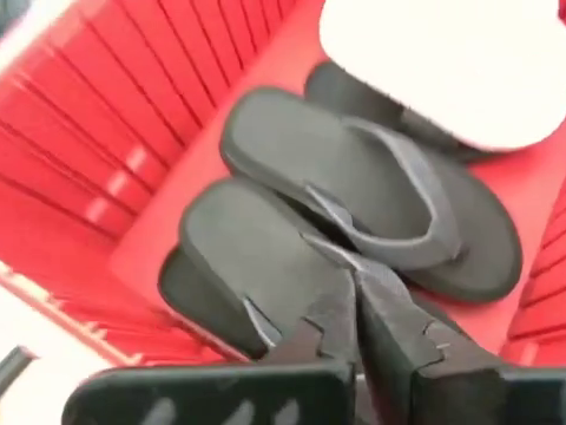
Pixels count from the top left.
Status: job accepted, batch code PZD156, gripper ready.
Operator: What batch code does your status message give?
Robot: PZD156
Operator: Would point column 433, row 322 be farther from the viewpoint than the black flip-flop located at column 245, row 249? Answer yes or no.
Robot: No.
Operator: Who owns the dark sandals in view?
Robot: Can't tell from the photo
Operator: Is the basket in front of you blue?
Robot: No, the basket is red.
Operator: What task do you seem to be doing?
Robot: Handling flip-flops in a basket
